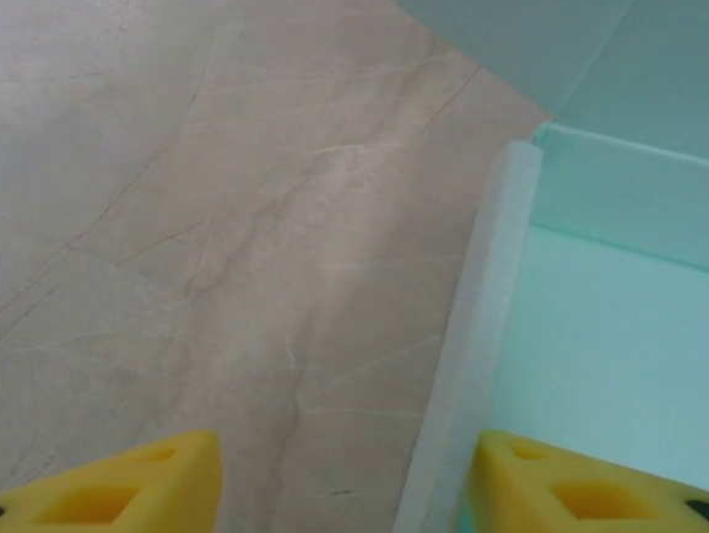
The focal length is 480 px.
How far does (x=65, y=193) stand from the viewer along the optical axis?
0.141 meters

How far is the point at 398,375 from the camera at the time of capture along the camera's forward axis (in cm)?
12.3

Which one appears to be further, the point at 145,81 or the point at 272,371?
the point at 145,81

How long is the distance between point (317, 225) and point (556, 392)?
7.5cm

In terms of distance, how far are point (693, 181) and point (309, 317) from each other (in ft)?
0.294

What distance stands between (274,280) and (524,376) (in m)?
0.069

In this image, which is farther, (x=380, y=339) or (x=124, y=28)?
(x=124, y=28)

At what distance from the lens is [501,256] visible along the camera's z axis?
85 mm

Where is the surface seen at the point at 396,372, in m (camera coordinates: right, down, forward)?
(0.011, 0.027, 0.123)

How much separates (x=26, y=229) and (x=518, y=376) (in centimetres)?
14.5

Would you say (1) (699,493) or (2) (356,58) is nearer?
(1) (699,493)

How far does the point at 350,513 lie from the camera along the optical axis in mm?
117

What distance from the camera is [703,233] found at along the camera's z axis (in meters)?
0.110

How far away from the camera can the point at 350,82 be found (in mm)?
142

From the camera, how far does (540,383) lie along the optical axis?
12.0 centimetres

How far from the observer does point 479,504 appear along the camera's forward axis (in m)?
0.085

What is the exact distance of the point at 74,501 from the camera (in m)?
0.068

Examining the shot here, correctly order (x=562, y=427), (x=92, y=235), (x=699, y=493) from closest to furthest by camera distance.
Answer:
(x=699, y=493)
(x=562, y=427)
(x=92, y=235)

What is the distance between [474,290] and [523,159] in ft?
0.085

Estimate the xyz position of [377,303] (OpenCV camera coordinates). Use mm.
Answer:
(6, 10, 127)

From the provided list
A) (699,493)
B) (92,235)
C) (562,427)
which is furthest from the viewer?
(92,235)

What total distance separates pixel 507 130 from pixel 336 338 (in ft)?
0.242

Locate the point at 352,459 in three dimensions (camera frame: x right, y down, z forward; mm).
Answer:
(0, 48, 119)
